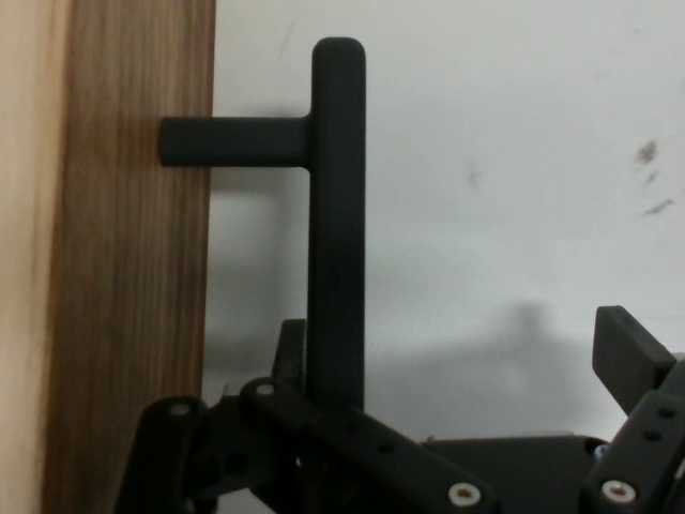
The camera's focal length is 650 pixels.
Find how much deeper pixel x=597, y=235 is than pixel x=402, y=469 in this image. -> 12.5 cm.
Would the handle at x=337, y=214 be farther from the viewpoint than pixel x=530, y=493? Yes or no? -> Yes.
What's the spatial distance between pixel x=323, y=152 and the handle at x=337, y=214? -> 1.7 cm.
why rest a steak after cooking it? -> Resting lets the juices settle so less runs out when you cut it.
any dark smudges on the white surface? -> yes, a few on the right
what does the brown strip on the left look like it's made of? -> It looks like wood, with visible grain.
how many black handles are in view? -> just one
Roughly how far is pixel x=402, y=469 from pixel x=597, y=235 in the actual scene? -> 15.3 cm.
